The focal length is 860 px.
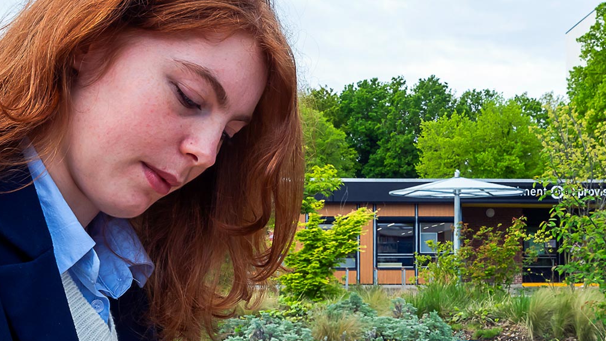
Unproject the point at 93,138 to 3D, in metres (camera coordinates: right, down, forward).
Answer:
(-0.32, -0.05, 1.32)

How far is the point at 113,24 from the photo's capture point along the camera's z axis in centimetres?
133

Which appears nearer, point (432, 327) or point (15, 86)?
point (15, 86)

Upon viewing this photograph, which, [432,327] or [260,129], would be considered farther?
[432,327]

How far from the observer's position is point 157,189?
4.48 ft

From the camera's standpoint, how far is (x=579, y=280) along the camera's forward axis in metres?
8.05

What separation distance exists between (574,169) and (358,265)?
19.1 m

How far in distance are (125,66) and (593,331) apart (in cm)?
1146

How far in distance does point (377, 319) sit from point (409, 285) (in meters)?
12.0

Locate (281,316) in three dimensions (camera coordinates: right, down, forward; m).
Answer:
(-0.28, 1.92, 11.14)

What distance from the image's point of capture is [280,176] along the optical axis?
1795 mm

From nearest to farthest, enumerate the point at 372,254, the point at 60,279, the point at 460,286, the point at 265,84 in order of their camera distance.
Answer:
the point at 60,279 → the point at 265,84 → the point at 460,286 → the point at 372,254

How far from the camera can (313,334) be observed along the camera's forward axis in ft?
33.6

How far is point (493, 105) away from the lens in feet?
169

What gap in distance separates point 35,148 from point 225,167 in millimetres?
597

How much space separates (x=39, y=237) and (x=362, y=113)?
60.9 metres

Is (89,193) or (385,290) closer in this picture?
(89,193)

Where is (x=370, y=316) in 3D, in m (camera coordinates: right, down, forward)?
(0.90, 1.97, 11.43)

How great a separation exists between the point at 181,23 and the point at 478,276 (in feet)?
49.7

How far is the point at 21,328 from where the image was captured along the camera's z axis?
111 cm

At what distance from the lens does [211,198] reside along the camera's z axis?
1886 mm

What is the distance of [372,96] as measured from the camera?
62.5 m

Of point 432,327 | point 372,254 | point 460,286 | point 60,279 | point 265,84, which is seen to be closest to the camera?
point 60,279
